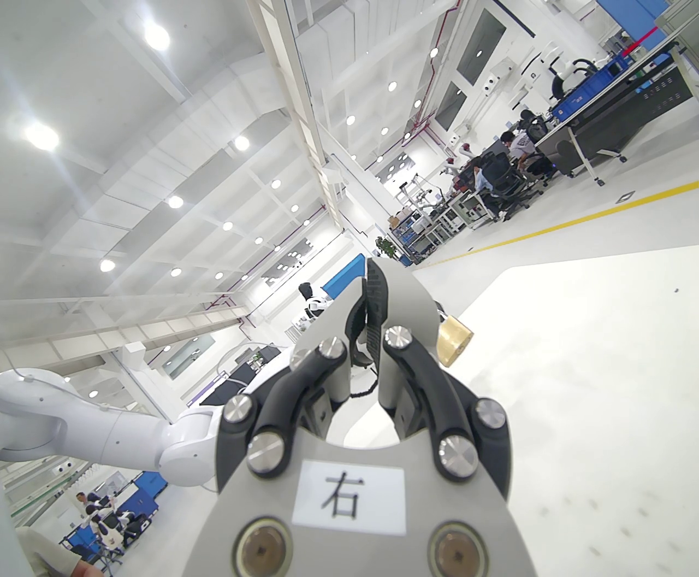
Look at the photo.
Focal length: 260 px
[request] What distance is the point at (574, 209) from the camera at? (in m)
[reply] 2.29
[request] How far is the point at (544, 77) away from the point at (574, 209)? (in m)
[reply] 1.81
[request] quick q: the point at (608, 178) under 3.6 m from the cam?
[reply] yes
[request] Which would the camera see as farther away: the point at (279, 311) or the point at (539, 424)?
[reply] point at (279, 311)
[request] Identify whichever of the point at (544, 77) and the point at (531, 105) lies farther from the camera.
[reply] point at (531, 105)
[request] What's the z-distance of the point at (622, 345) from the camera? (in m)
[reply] 0.25
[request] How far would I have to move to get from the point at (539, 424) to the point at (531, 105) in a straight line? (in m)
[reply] 4.53
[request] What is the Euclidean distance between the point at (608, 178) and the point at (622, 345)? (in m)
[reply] 2.95
